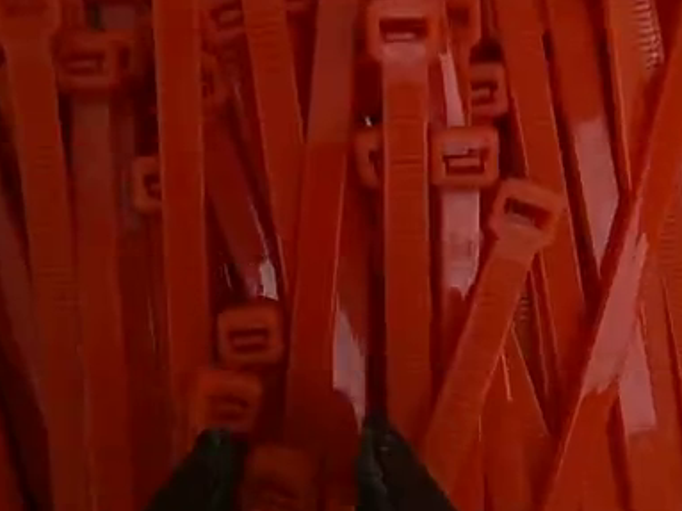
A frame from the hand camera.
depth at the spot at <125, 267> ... 9 centimetres
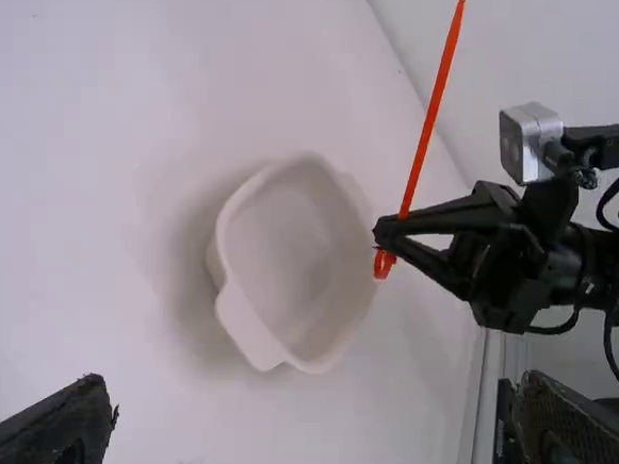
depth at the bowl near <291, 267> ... 37 centimetres
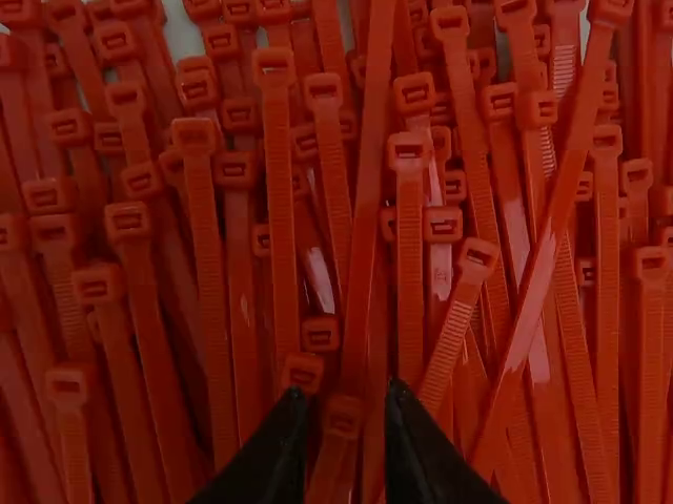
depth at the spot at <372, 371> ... 10 centimetres
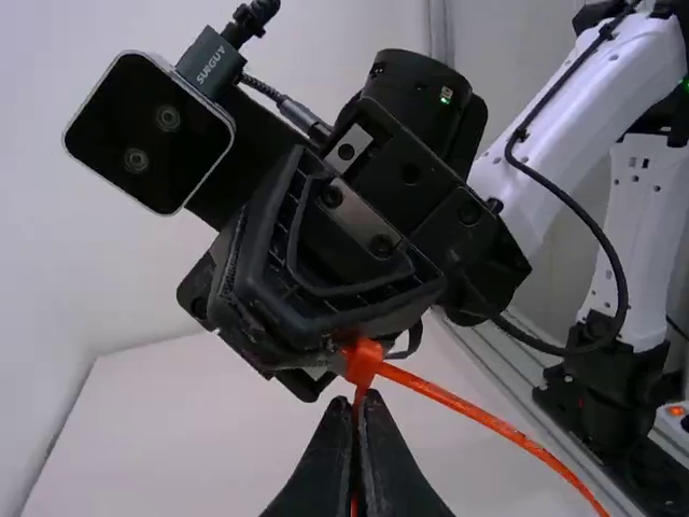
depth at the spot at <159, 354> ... 84 centimetres
